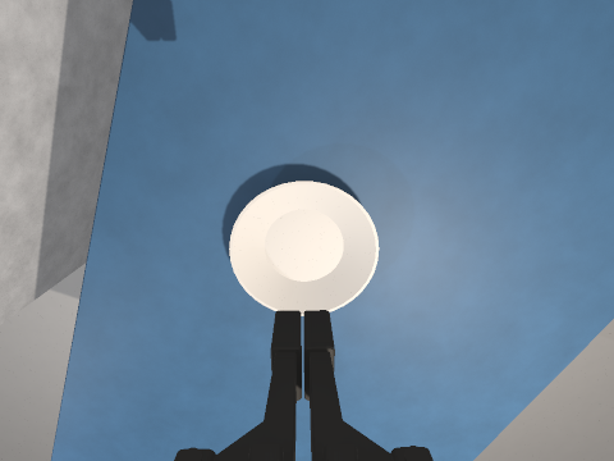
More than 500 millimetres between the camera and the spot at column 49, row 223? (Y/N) Y
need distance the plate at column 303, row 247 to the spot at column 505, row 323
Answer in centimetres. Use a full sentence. The straight-line distance between the plate at column 303, row 247 and the spot at column 505, row 323 is 25.9 centimetres.
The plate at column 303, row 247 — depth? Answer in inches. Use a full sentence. From the viewpoint of this photo, the plate at column 303, row 247 is 12.9 inches away.
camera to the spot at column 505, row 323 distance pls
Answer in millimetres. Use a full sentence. The estimated depth of the spot at column 505, row 323 from the camera is 371 millimetres.
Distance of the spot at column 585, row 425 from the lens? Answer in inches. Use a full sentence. The spot at column 585, row 425 lies at roughly 59.8 inches from the camera.
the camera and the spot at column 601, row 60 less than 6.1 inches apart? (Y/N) N
